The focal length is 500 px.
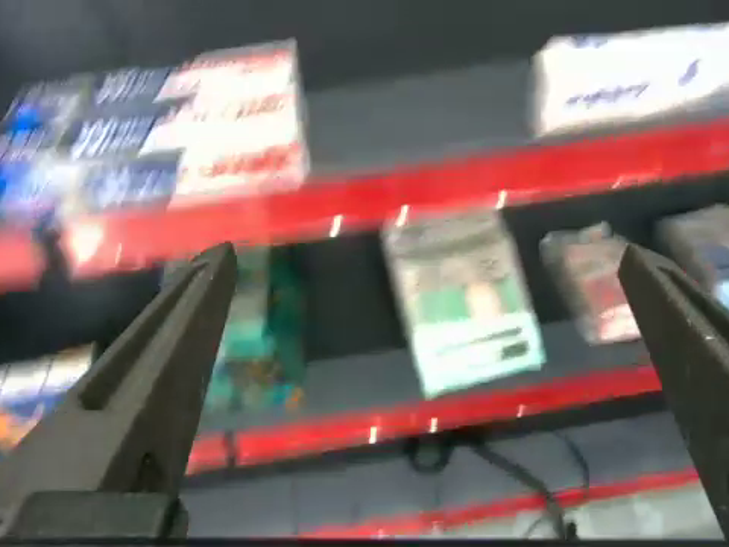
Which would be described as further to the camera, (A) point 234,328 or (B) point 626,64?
(A) point 234,328

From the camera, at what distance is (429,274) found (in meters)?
0.694

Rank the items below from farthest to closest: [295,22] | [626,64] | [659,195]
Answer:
[659,195] > [295,22] > [626,64]

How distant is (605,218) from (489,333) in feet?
1.135

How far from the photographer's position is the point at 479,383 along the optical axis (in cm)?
67.1

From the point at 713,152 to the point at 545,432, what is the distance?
2.618 ft

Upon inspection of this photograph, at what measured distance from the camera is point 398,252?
716mm

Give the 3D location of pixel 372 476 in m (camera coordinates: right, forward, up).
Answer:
(0.018, 1.002, -0.412)

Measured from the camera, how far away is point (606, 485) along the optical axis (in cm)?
95.0

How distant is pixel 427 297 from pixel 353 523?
0.541 meters

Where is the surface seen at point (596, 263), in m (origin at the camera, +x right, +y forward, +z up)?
(0.348, 0.724, 0.015)

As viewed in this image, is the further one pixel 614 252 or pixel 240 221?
pixel 614 252

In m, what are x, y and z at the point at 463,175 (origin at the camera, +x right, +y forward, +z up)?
(0.073, 0.358, 0.071)

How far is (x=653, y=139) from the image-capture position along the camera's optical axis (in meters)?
0.344

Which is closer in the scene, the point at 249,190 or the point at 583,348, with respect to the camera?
the point at 249,190

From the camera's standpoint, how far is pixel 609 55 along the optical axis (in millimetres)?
331

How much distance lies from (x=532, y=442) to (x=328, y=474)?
426mm

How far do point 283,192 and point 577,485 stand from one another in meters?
0.901

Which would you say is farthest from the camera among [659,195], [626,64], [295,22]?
[659,195]

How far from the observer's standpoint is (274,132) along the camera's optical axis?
13.17 inches

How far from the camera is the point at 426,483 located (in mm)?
978

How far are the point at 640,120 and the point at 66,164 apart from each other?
0.407 metres

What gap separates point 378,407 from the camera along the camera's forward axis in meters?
0.684
